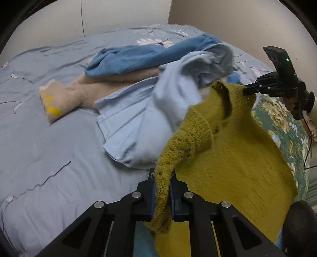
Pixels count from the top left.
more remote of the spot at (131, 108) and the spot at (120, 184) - The spot at (131, 108).
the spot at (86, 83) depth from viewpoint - 23.2 cm.
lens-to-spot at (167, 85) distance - 18.5 cm.
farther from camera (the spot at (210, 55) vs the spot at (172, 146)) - The spot at (210, 55).
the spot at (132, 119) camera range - 20.2 cm.
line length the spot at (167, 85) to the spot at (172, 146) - 12.2 cm.
